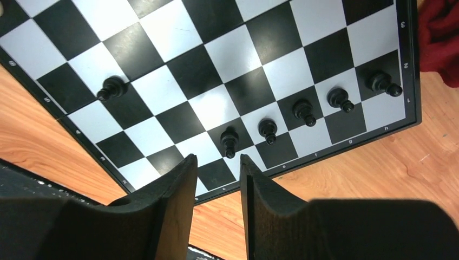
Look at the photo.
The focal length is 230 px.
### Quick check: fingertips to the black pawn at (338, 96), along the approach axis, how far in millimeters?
53

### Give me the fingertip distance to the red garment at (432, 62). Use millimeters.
173

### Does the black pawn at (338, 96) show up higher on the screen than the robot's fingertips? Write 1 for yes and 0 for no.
1

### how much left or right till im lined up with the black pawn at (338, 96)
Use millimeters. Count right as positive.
91

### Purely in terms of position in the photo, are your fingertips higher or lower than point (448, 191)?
higher

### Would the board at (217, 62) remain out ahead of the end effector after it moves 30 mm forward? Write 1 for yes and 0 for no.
1

